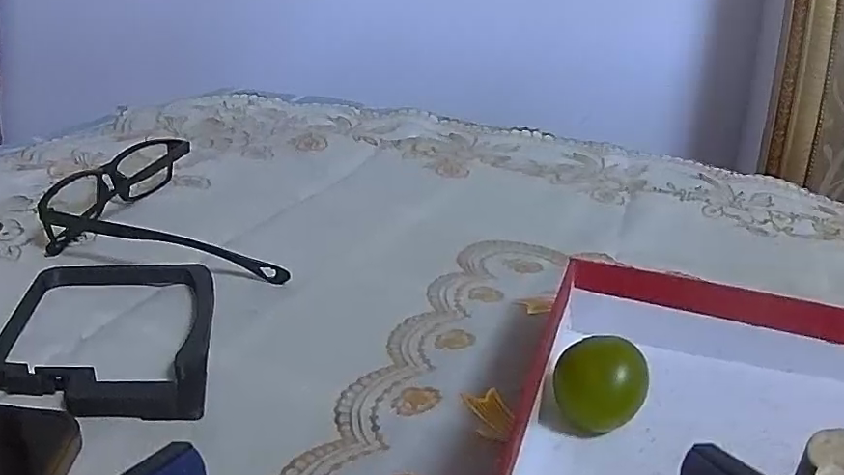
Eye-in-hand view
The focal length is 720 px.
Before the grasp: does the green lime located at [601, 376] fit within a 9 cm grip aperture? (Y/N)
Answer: Y
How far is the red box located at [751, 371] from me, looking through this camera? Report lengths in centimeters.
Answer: The camera sees the red box located at [751, 371] at a depth of 30.2 cm.
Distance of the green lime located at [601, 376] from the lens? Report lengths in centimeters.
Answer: In this image, the depth of the green lime located at [601, 376] is roughly 24.5 cm.
